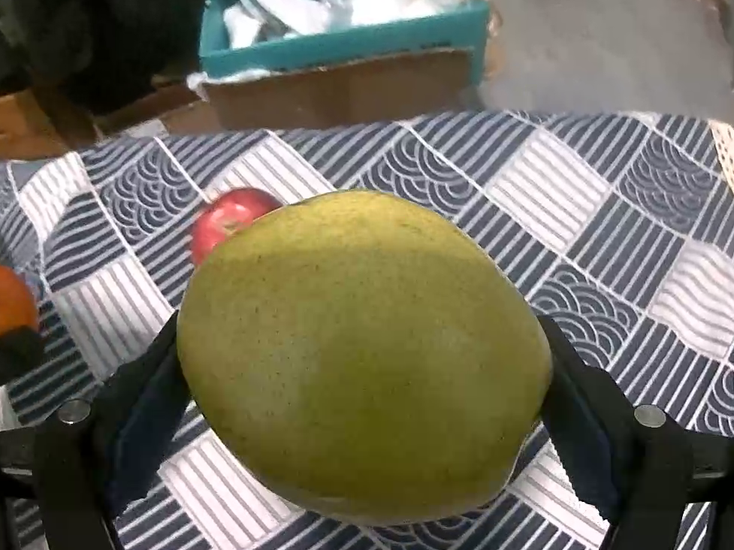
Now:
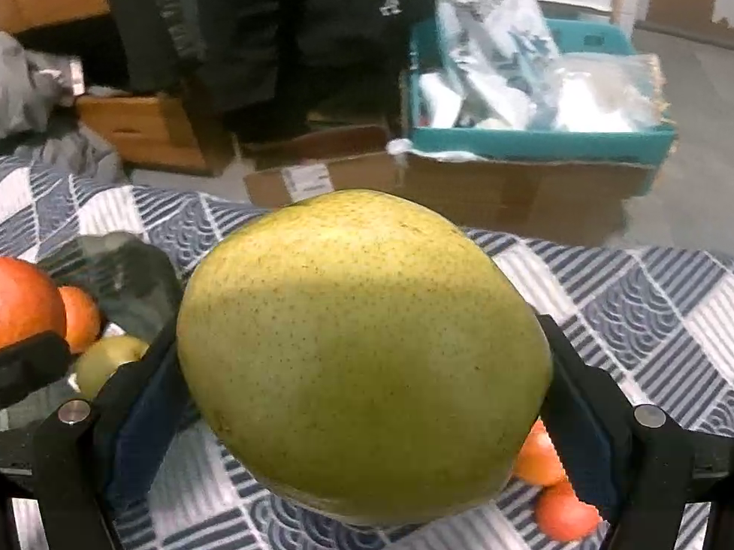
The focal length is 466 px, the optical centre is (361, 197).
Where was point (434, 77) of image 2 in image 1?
[235, 9]
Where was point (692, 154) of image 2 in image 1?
[565, 47]
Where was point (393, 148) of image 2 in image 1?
[192, 83]
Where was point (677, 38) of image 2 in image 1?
out of view
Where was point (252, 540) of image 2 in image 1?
hidden
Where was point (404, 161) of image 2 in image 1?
[204, 93]
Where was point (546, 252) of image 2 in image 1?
[299, 139]
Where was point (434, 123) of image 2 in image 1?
[227, 50]
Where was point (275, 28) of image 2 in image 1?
out of view
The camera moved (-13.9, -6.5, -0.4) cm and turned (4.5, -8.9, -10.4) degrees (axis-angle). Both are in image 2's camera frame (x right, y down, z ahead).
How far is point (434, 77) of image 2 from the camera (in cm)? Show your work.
In image 1: (235, 9)
Lens distortion: too large to triangulate
Depth ≈ 64.1 cm
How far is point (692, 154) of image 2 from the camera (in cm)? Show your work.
In image 1: (565, 47)
Lens distortion: too large to triangulate
Depth ≈ 96.0 cm
